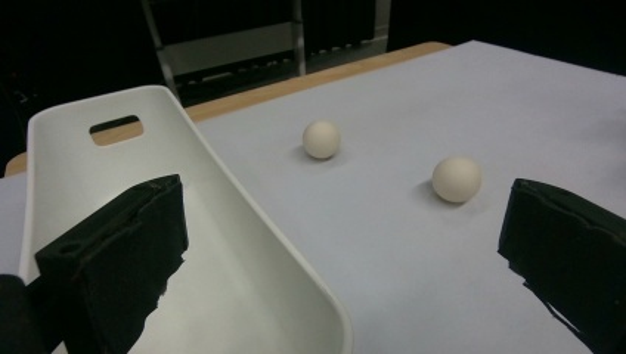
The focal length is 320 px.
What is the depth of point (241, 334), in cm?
19.8
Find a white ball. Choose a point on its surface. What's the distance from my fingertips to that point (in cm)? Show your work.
Where the fingertips would meet: pixel (340, 198), depth ≈ 11.4 cm
White ball: pixel (456, 174), depth ≈ 26.5 cm
Ahead = object depth - fingertip depth = 26.5 - 11.4 = 15.1 cm
Right of the fingertips ≈ 11.0 cm
Down from the fingertips ≈ -1.0 cm
Total distance = sqrt(ahead^2 + right^2 + down^2) = sqrt(15.1^2 + 11.0^2 + (-1.0)^2) = 18.7 cm
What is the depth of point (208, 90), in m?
2.028
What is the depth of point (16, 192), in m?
0.318
